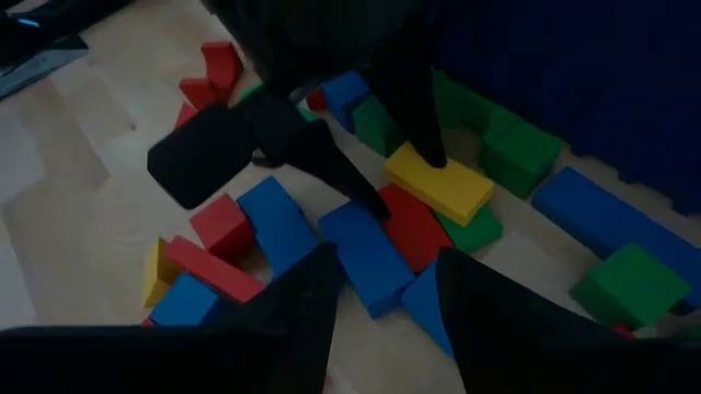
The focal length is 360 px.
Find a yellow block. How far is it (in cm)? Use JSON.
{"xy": [451, 187], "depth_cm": 20.8}
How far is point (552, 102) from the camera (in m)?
0.225
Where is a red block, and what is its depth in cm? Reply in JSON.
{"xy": [220, 223], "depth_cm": 22.1}
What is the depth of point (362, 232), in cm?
20.1
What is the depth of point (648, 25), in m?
0.154
